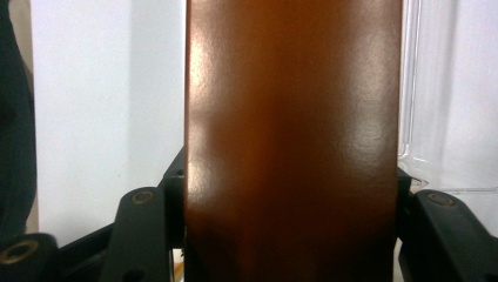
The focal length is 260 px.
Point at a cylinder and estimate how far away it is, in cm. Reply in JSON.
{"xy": [290, 141], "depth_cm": 6.8}
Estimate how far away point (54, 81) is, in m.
0.182
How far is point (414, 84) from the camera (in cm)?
20.2
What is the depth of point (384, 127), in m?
0.067
